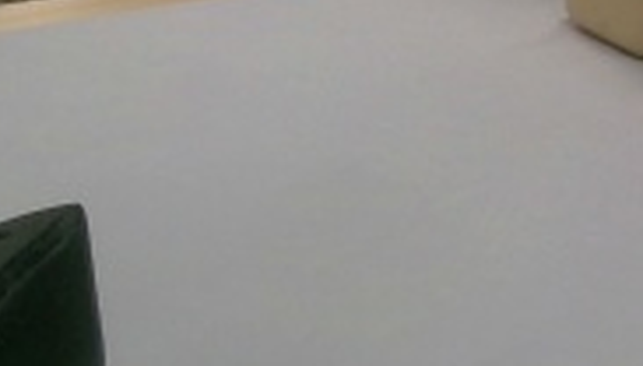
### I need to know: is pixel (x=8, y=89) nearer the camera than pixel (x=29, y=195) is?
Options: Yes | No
No

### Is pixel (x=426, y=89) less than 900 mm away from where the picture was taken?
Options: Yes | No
Yes

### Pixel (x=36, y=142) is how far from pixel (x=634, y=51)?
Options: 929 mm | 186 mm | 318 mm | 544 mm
318 mm

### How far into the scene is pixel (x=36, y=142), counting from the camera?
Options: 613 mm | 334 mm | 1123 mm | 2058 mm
334 mm

